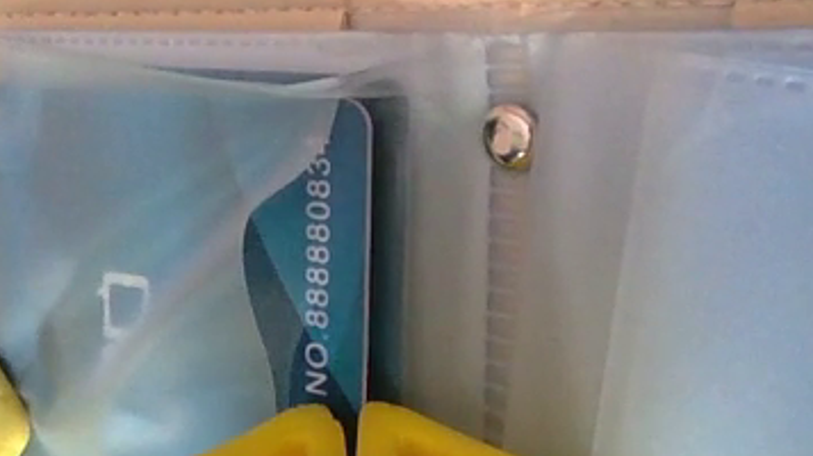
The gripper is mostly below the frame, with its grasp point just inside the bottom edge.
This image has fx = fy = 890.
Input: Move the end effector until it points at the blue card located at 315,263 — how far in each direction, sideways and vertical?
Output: Left by 0.005 m and up by 0.020 m
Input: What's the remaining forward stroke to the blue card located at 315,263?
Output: About 0.007 m
